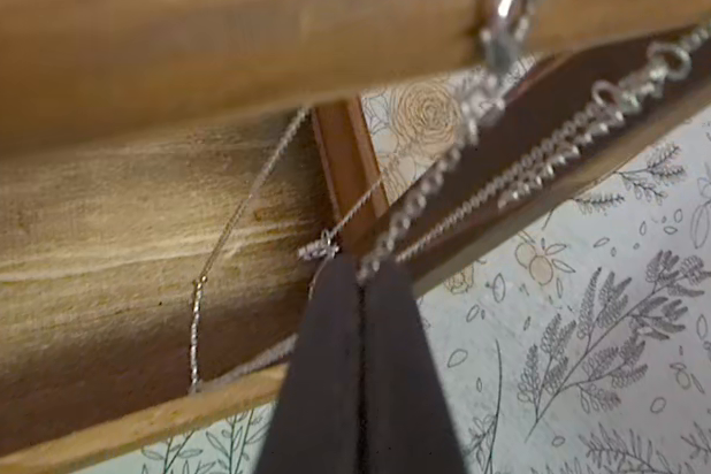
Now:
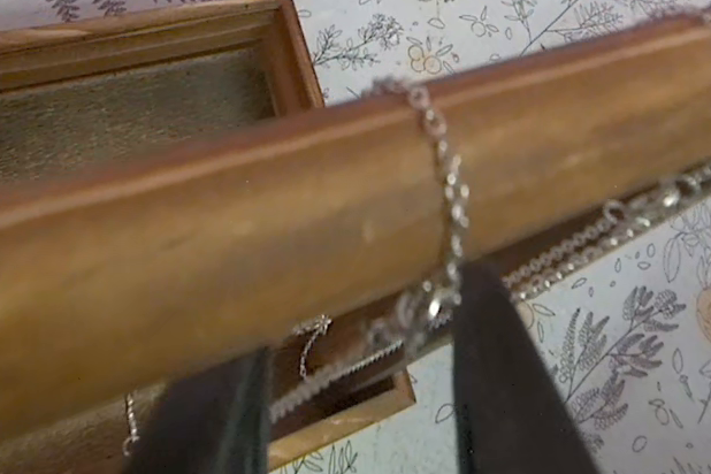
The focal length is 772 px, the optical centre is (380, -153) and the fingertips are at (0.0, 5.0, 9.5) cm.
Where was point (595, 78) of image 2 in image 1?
out of view
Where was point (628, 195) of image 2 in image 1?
[611, 59]
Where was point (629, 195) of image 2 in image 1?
[612, 59]
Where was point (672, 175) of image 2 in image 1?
[656, 38]
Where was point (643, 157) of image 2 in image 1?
out of view
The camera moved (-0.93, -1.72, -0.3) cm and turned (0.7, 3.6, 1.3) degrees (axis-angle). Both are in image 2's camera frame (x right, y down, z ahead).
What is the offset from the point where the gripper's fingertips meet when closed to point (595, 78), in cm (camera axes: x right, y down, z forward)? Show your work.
Same point in image 1: out of view, so can't triangulate
Depth ~ 8.8 cm
Right of the camera = (x - centre x) * depth / focal length = (595 - 380) * 8.8 / 772 = 2.5 cm
Down from the camera = (y - centre y) * depth / focal length = (78 - (-153)) * 8.8 / 772 = 2.6 cm
Offset = (right, down, depth) - fingertips = (2.5, 2.6, 8.8) - (0.0, 5.0, 9.5) = (2.5, -2.4, -0.7) cm
Would closing now pinch that exact spot? no
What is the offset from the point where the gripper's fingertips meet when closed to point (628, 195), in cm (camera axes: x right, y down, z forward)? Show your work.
Same point in image 1: (611, 59)
Lens distortion: small
With the camera's turn undone = (611, 59) rotated by (-0.7, -3.6, -1.3) degrees = (564, 61)
Parallax in y = 61 - 195 = -134 px
Pixels from centre = 61 - (-153) = 214 px
Depth = (focal length * move down - pixels from centre * move ahead) / parallax = (772 * (-1.72) - 214 * (-0.3)) / (-134) = (-1327.84 - (-64.2)) / (-134) = -1263.64 / (-134) = 9.4 cm
Right of the camera ~ 3.1 cm
Down from the camera ~ 4.0 cm
Offset = (right, down, depth) - fingertips = (3.1, 4.0, 9.4) - (0.0, 5.0, 9.5) = (3.1, -1.0, -0.1) cm
Would closing now pinch that exact spot? maybe
